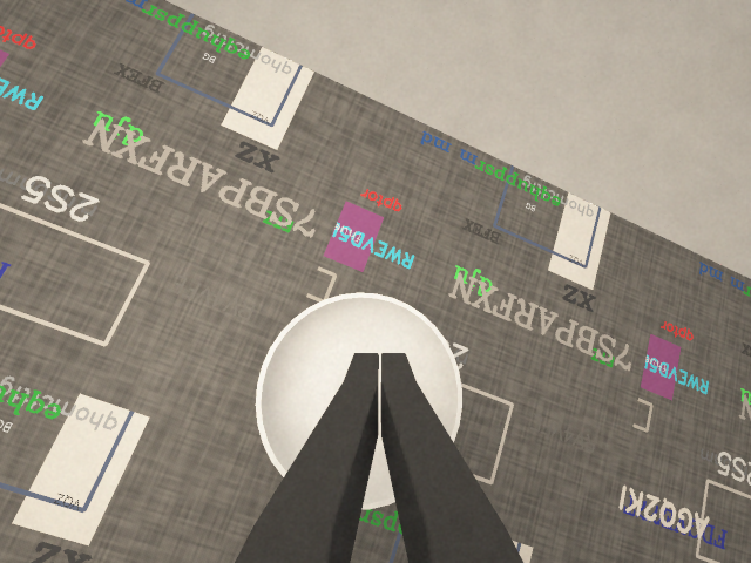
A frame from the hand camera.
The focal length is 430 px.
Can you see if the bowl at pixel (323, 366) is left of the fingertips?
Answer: yes
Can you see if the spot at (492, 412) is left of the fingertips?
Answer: no
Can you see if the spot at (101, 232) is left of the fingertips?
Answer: yes
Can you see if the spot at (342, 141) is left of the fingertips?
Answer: yes
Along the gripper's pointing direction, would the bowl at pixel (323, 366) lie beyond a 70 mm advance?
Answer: yes
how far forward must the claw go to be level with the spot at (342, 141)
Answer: about 19.9 cm
